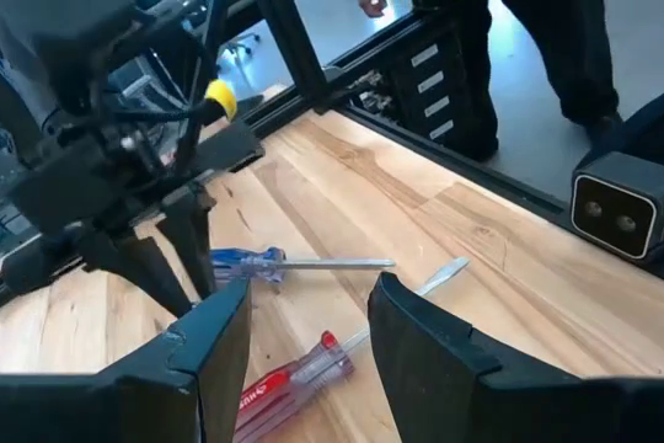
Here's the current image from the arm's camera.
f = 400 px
Which direction along each gripper axis, and how far, to get the fingertips on the red-handled screwdriver at pixel (294, 374)?
0.1 cm to the left / 11.5 cm down / 10.3 cm forward.
Tool tip moves 10 cm along its heading. Still short of the blue-handled screwdriver at pixel (252, 261) afterwards? True or false?
True.
I'm aiming for the blue-handled screwdriver at pixel (252, 261): left or right from here?
Left.
